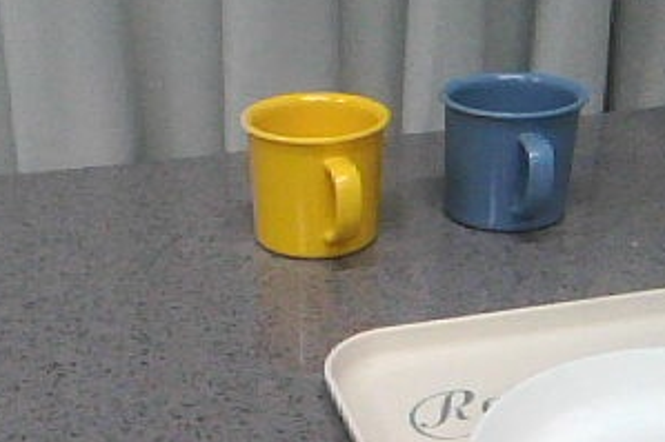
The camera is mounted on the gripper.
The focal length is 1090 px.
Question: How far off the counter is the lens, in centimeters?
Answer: The camera is 24.3 cm above the counter.

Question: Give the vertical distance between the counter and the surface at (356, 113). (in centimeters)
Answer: Measured up from the counter, the surface at (356, 113) is at 6.2 cm.

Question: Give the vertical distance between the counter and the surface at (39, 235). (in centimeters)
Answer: The surface at (39, 235) is 0.0 cm above the counter.

